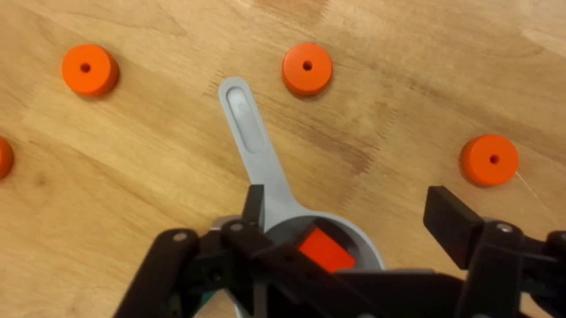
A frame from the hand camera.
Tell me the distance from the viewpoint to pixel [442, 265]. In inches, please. 9.3
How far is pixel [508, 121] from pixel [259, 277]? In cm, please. 23.9
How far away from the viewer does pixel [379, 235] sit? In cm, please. 23.7
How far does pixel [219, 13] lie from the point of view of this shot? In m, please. 0.245
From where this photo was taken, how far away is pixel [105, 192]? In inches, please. 9.3
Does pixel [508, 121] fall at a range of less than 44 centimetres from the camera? yes
